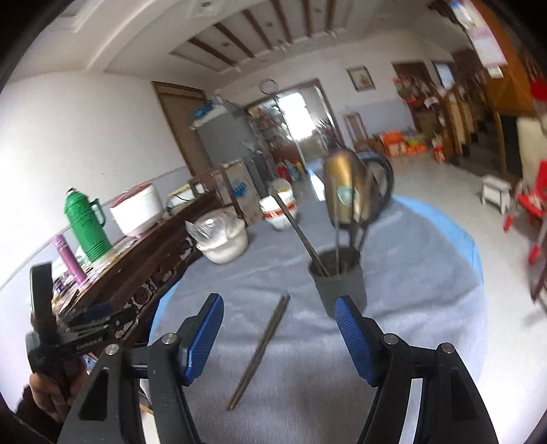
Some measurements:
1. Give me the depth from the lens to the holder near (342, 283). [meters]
0.26 meters
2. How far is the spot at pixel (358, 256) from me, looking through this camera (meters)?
0.29 meters
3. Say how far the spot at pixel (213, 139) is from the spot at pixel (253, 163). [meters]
0.73 meters
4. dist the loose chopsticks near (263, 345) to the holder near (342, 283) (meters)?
0.17 meters
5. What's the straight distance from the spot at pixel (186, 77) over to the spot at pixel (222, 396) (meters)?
4.01 meters
